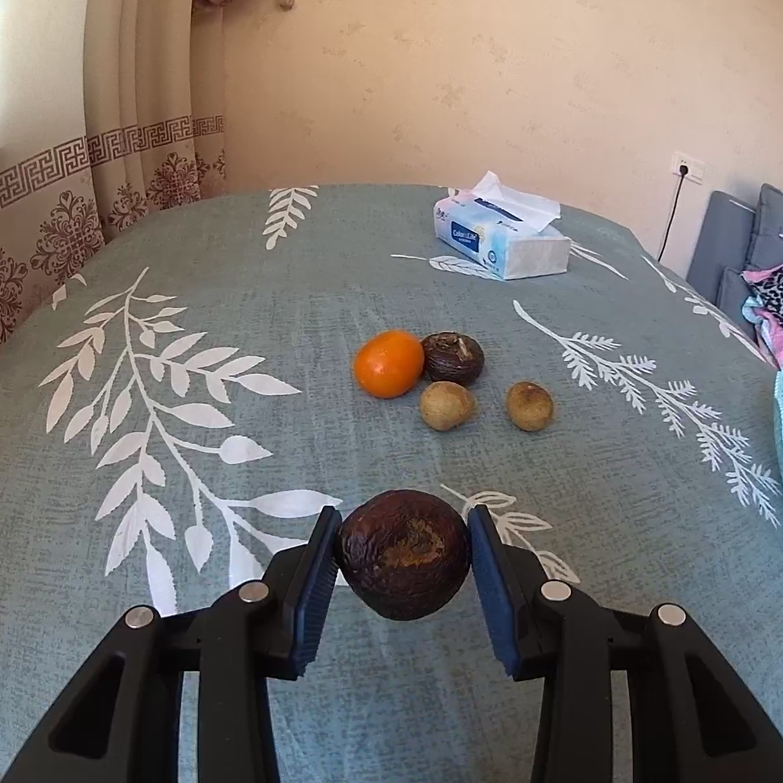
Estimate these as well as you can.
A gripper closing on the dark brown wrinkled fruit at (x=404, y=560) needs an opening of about 0.04 metres.
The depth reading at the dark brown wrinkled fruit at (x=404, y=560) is 0.10 metres.
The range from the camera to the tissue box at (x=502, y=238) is 0.32 metres.
